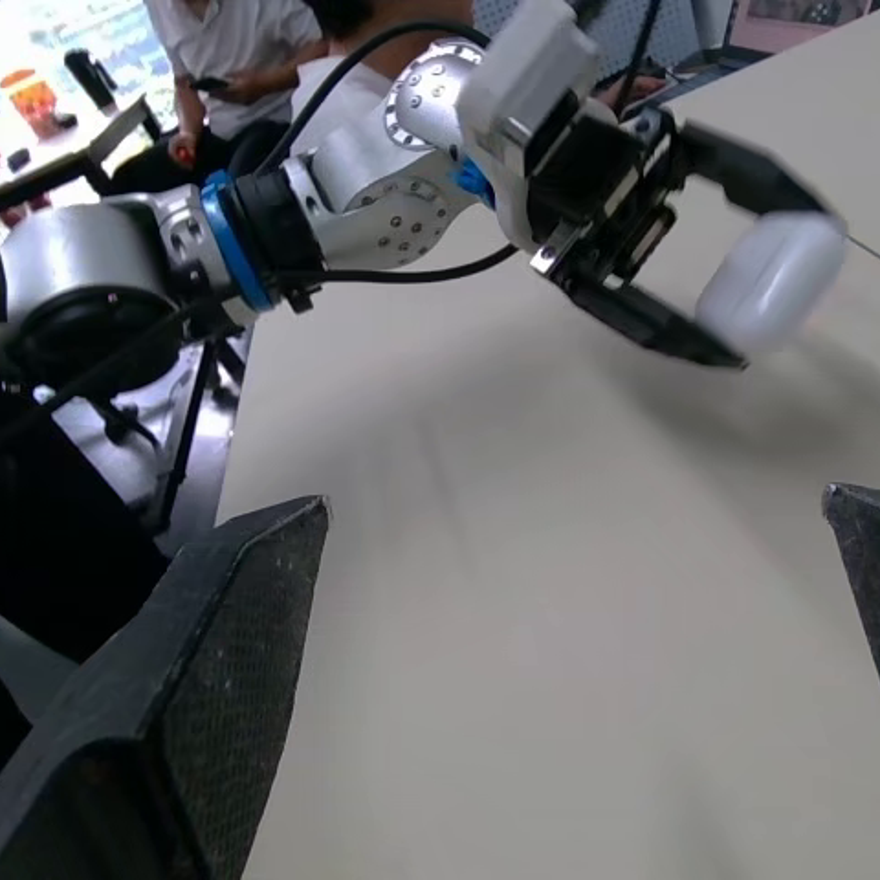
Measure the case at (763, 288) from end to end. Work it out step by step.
True span ≈ 5.3 cm
Edges: (724, 342), (820, 214)
Span in pixels = √((820 - 724)² + (342 - 214)²) = 160 px
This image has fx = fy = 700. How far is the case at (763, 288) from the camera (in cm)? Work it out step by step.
Depth = focal length · true span / span in pixels = 700 · 5.3 / 160 = 23.2 cm
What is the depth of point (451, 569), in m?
0.32
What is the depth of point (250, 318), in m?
0.34
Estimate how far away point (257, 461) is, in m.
0.45
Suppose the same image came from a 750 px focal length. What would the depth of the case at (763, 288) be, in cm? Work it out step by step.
Depth = focal length · true span / span in pixels = 750 · 5.3 / 160 = 24.8 cm
